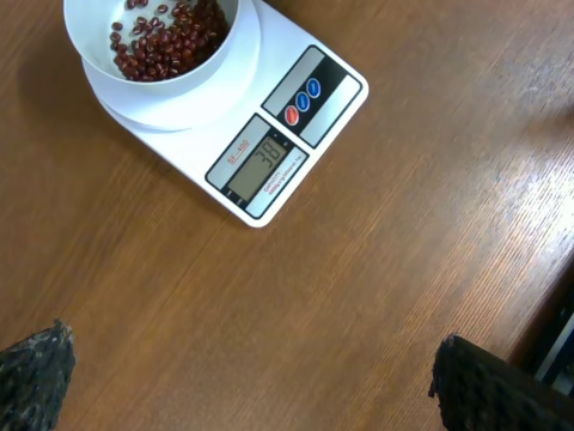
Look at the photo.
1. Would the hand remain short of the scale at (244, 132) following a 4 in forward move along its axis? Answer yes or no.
Yes.
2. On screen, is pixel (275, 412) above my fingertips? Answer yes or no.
No.
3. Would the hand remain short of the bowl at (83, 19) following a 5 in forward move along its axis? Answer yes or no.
Yes.
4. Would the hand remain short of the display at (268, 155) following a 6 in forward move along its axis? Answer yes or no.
Yes.
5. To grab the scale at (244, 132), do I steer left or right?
Left.
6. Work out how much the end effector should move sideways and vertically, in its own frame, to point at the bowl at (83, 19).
Left by 12.5 cm and up by 7.7 cm.
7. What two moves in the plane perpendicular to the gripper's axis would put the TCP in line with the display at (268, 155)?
Right by 0.7 cm and down by 2.1 cm.
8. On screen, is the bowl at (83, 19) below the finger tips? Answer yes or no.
No.
